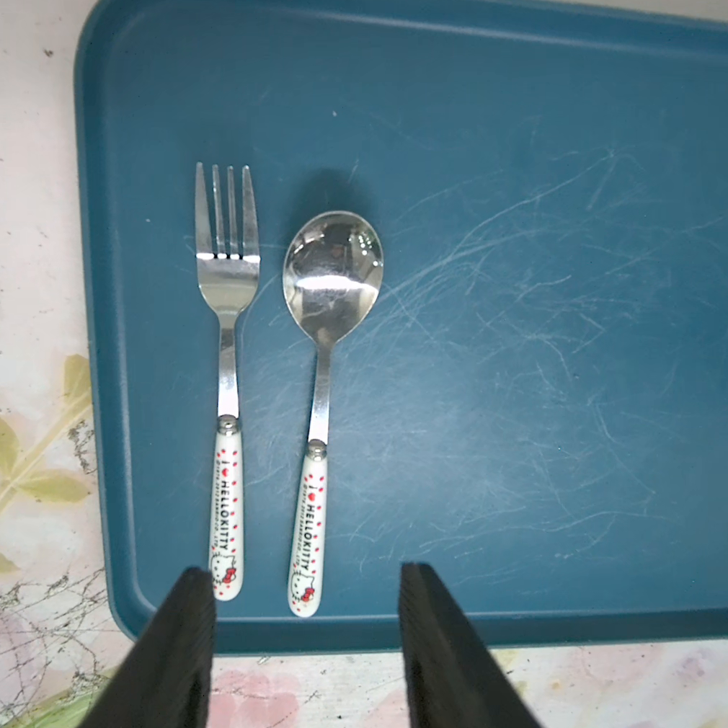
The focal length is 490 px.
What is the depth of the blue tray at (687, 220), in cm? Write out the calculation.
Physical size ≈ 27.8 cm
Edge pixels: (541, 2), (541, 643)
Size in the image = 643 − 2 = 641 px
Distance = focal length × physical size / size in the image = 490 × 27.8 / 641 = 21.3 cm
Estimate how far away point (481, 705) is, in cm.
6.2
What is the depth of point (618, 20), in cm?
16.5
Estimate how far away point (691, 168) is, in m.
0.188
